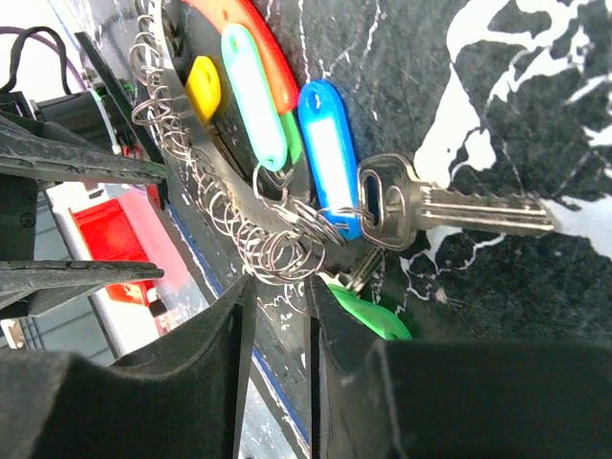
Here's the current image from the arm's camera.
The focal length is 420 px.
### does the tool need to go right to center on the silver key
Yes.

